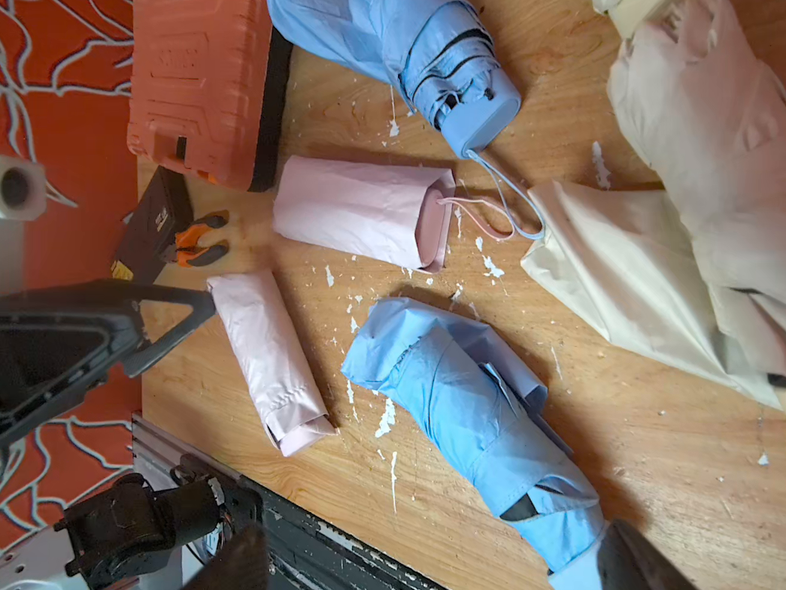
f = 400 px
how much to nudge the hand left or right for the flattened cream sleeve located at (621, 287) 97 millimeters right.
How far is the cream umbrella located at (758, 199) from where the fingertips are? 166 millimeters.
Need depth of the flattened cream sleeve located at (621, 287) from the camera. 214 millimeters.
